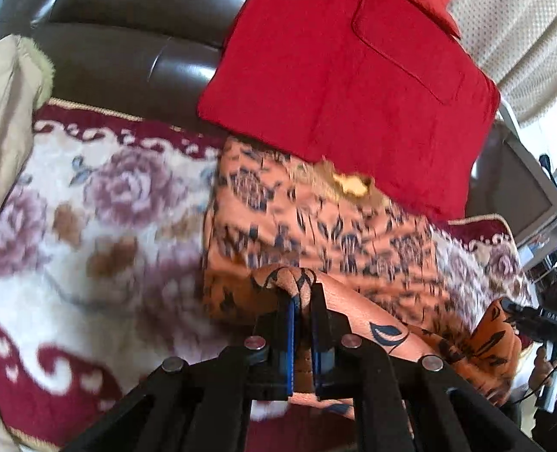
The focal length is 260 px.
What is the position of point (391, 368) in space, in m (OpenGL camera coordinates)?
(0.031, -0.041, -0.060)

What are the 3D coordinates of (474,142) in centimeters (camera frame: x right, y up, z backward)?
(63.5, 27.0, -64.0)

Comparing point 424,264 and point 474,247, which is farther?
point 474,247

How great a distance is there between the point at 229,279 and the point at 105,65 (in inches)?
16.35

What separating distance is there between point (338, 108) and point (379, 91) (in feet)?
0.384

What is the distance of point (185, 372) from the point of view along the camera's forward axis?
64mm

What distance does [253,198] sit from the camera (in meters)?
0.322

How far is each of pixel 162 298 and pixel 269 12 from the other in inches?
19.07

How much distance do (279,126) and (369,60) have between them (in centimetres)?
25.7

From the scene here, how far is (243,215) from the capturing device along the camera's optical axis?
0.295 meters

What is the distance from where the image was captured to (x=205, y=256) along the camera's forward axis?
0.261m

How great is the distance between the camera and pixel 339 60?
43.3cm

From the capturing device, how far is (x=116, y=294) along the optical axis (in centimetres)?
19.9

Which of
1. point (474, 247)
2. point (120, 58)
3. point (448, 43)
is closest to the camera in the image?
point (120, 58)

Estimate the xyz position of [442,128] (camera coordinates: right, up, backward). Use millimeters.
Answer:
(439, 264, -567)

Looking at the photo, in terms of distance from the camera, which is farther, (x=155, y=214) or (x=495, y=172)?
(x=495, y=172)

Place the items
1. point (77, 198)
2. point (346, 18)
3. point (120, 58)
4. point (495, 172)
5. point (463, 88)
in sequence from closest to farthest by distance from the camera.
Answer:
point (77, 198) < point (120, 58) < point (346, 18) < point (463, 88) < point (495, 172)

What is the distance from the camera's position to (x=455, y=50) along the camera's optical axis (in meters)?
0.493

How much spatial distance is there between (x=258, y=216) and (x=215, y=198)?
5.6 cm

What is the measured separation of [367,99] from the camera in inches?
18.91

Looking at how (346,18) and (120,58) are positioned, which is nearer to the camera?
(120,58)

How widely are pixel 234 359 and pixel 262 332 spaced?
0.061 ft

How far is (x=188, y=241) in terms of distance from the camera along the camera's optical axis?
266mm
